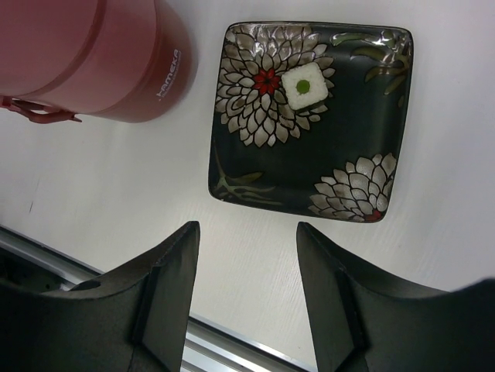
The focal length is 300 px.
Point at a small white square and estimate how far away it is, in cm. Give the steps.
Pixel: (305, 85)
Edges: (298, 66), (311, 105)
Size in the image = √((311 − 298)² + (105 − 66)²) = 41 px
Real size ≈ 4.0 cm
Distance = focal length × real size / size in the image = 300 × 4.0 / 41 = 29.3 cm
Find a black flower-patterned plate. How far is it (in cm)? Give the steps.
Pixel: (322, 160)
Edges: (296, 213), (321, 23)
Size in the image = √((321 − 296)² + (213 − 23)²) = 192 px
Real size ≈ 19.4 cm
Distance = focal length × real size / size in the image = 300 × 19.4 / 192 = 30.3 cm
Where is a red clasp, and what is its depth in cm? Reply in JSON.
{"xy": [25, 108], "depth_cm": 23.9}
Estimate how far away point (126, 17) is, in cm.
21.0
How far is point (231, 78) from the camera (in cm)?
32.9
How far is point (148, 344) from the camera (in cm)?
7.8
